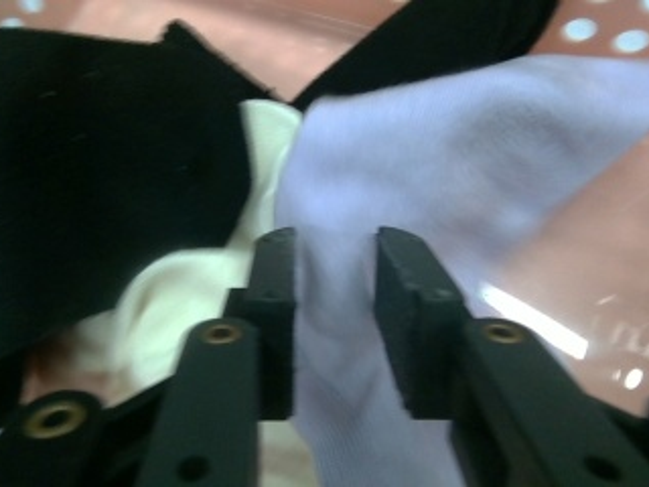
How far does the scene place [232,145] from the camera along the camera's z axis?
0.141m

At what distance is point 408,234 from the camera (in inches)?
4.11

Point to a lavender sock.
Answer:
(481, 130)

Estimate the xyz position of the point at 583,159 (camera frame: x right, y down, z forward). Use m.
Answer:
(0.064, -0.021, 0.113)

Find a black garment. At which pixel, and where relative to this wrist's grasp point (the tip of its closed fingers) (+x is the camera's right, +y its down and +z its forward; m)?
[74, 173], offset (-0.076, -0.027, 0.011)

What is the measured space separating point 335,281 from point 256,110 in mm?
62

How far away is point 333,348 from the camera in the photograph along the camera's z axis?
0.368 ft

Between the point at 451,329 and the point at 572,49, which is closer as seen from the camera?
the point at 451,329

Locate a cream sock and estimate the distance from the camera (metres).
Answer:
(177, 283), 0.122 metres

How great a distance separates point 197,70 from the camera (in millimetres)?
141

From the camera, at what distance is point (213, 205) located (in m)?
0.137

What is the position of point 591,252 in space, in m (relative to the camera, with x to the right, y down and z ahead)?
(0.082, 0.003, 0.139)

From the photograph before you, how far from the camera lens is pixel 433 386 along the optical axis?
0.259 feet

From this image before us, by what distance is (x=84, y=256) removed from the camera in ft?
0.417

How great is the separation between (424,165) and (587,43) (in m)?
0.076

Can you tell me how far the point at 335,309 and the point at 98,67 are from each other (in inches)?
3.87

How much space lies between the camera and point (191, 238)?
131 millimetres

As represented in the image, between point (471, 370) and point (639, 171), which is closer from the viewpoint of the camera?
point (471, 370)

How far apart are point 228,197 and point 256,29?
9.1cm

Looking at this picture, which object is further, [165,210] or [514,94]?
[165,210]
